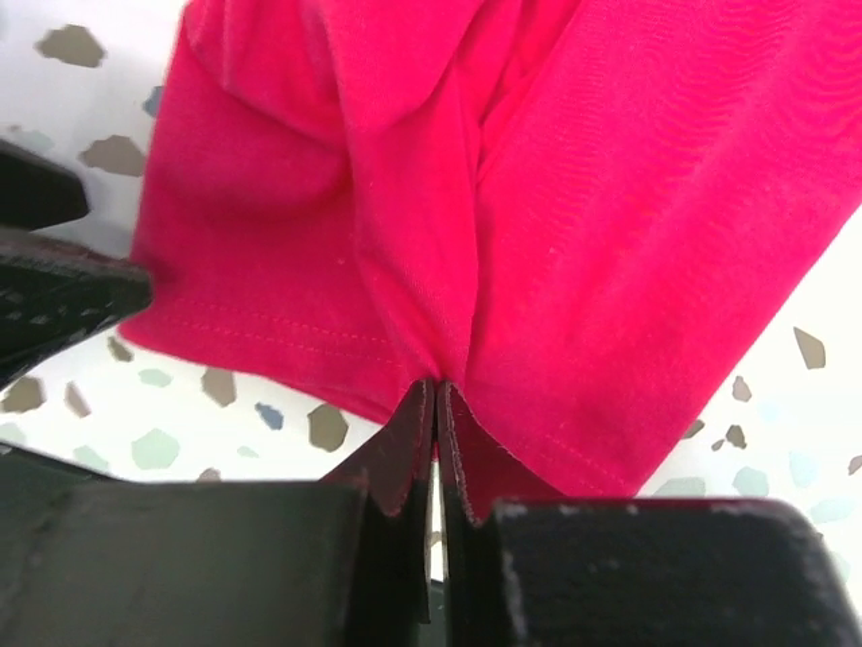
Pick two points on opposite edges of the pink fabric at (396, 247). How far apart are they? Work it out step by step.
Real size ≈ 20.4 cm
Endpoints: (135, 247), (824, 247)
Apparent size = 824 - 135 = 689 px
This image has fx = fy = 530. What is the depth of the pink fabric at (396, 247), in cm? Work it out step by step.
Distance from the camera = focal length · real size / apparent size = 530 · 20.4 / 689 = 15.7 cm
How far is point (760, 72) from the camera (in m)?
0.137
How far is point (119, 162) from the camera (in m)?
0.161
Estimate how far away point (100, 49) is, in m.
0.151
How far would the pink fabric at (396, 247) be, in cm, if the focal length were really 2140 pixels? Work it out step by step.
Distance from the camera = focal length · real size / apparent size = 2140 · 20.4 / 689 = 63.4 cm
